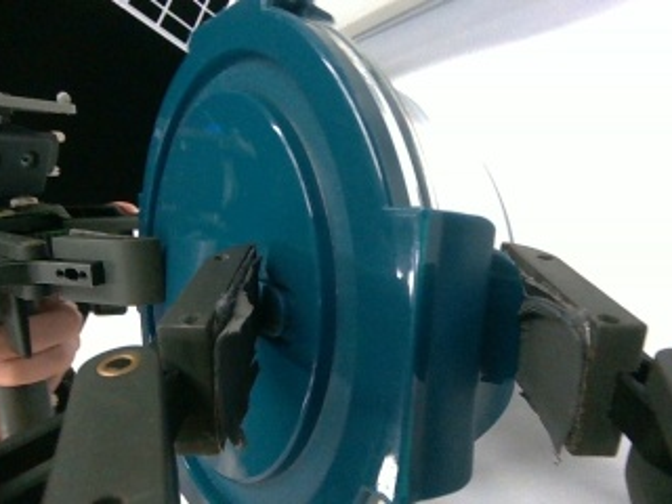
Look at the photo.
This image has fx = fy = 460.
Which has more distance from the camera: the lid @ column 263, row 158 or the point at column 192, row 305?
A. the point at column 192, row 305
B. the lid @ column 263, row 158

B

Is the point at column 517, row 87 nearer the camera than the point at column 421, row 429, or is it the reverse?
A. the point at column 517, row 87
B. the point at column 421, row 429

B

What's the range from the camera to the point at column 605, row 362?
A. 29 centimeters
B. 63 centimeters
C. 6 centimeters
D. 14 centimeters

C

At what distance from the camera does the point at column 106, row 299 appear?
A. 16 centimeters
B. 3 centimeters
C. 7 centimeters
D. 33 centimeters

A

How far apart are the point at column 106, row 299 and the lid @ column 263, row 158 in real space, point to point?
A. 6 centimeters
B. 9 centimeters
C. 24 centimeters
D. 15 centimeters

B

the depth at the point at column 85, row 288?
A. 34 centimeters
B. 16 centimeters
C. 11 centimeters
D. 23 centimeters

B

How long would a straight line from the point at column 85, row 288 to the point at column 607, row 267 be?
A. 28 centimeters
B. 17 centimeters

B

